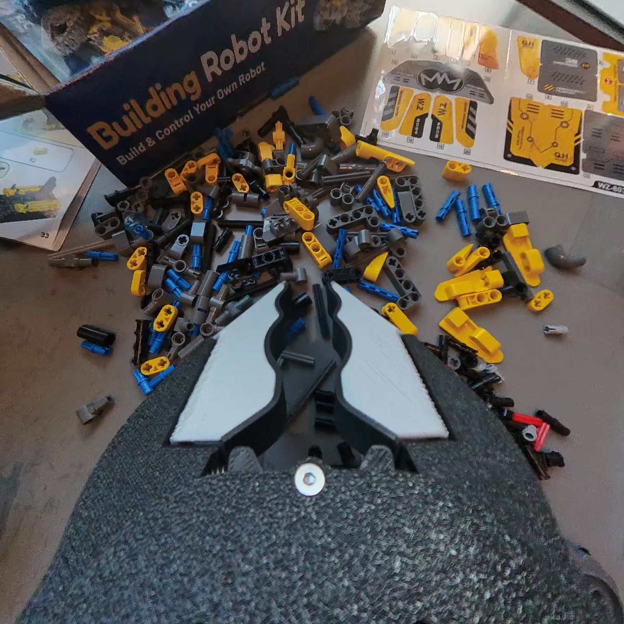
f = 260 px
**What is the true 3D distance from pixel column 543, row 173 to pixel column 357, row 356?**
~20.0 centimetres.

**What is the true 3D distance from pixel column 286, row 451 to pixel column 479, row 373?**
~11.4 centimetres.

**What is the true 3D distance from pixel column 9, row 613 to pixel column 393, row 390?**
~20.8 centimetres.

